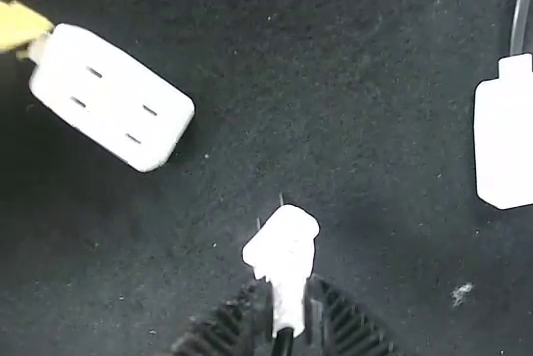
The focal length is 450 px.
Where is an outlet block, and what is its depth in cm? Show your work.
Pixel: (110, 94)
Opposite edges: (82, 132), (133, 57)
Apparent size = √((133 - 82)² + (132 - 57)²) = 91 px
Real size ≈ 3.2 cm
Depth = focal length × real size / apparent size = 450 × 3.2 / 91 = 15.8 cm
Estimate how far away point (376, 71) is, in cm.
17.7
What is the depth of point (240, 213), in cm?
19.3
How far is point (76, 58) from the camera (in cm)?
15.5
